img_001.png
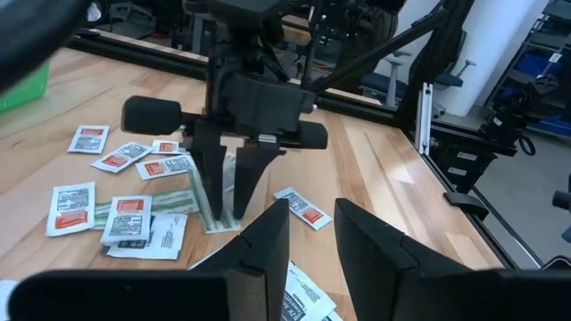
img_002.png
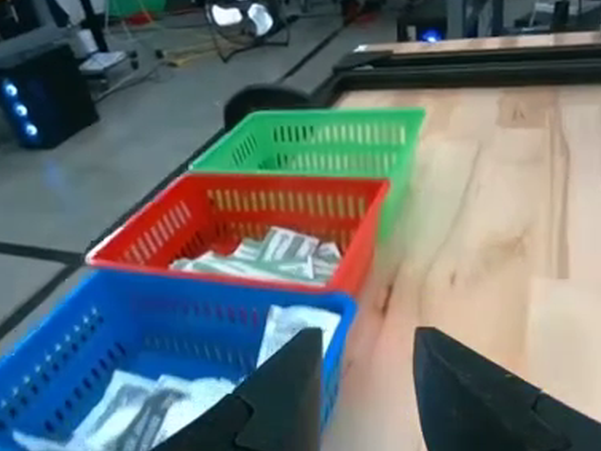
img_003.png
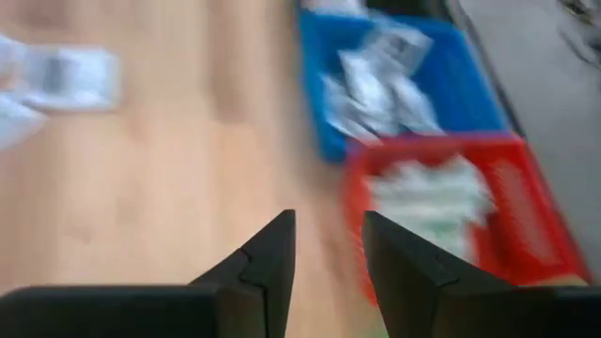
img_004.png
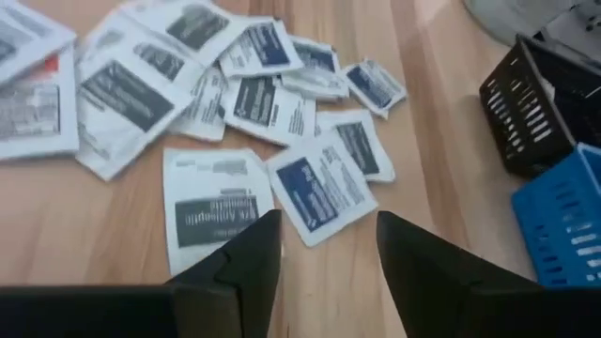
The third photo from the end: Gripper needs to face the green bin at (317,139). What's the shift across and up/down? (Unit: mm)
Just 16 mm to the left and 5 mm up.
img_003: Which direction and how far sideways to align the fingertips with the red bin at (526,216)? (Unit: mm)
Close to 163 mm to the right.
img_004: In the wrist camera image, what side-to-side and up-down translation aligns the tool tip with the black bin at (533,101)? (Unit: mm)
Correction is 165 mm to the right and 24 mm up.
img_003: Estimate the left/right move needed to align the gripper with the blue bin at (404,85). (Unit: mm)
That's 82 mm to the right.
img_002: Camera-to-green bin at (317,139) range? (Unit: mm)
That's 442 mm.
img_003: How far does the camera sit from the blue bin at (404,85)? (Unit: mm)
About 273 mm.
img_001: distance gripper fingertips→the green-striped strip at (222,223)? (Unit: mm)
About 181 mm straight-line.
